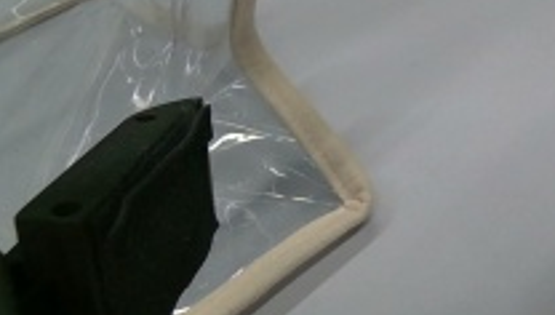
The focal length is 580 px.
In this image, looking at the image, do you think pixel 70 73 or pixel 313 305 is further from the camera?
pixel 70 73

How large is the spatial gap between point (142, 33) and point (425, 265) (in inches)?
7.85

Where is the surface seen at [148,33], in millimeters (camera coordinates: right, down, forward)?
(-62, -62, 303)

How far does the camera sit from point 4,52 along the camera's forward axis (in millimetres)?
321

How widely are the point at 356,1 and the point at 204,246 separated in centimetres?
21.1

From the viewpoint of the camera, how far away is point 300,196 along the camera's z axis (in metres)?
0.197

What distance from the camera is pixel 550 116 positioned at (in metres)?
0.194

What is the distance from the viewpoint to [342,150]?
18.2 centimetres

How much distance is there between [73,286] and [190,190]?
25 mm

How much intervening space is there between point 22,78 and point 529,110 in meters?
0.231

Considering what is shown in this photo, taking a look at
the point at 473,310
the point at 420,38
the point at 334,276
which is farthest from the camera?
the point at 420,38

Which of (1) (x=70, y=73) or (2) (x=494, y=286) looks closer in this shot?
(2) (x=494, y=286)

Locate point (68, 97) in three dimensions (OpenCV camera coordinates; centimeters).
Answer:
(-9.0, -2.7, 27.6)

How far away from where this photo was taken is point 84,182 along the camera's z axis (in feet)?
0.260

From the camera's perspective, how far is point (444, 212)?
0.580ft

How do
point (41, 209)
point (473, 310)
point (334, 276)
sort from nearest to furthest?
1. point (41, 209)
2. point (473, 310)
3. point (334, 276)

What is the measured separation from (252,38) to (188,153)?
0.104 m

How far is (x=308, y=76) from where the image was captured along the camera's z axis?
0.246 metres

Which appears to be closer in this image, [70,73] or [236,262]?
[236,262]

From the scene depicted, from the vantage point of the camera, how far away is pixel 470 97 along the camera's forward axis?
8.31 inches

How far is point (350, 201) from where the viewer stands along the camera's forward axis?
18.0 centimetres

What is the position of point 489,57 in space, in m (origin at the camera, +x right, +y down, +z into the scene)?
(0.087, -0.041, 0.226)

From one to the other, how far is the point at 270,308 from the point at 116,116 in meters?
0.124
